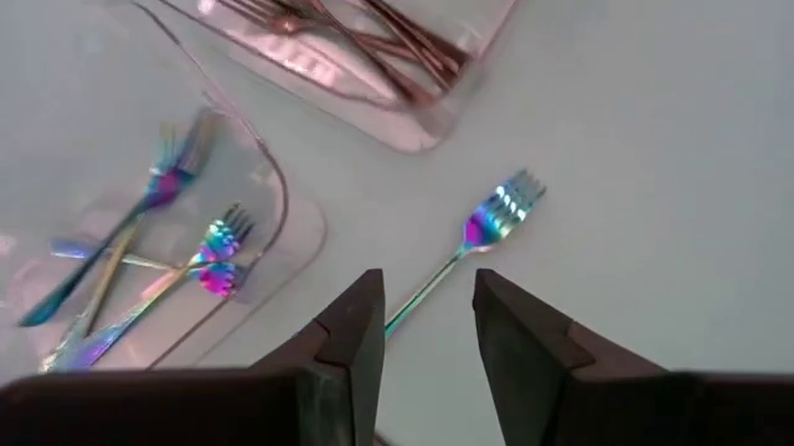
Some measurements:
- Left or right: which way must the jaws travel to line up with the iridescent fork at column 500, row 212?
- right
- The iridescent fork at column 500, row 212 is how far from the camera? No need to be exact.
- 0.26 meters
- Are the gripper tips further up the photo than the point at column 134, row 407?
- yes
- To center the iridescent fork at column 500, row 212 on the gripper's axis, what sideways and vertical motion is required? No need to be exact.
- 0.06 meters to the right; 0.03 meters down
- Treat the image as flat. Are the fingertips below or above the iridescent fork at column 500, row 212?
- below
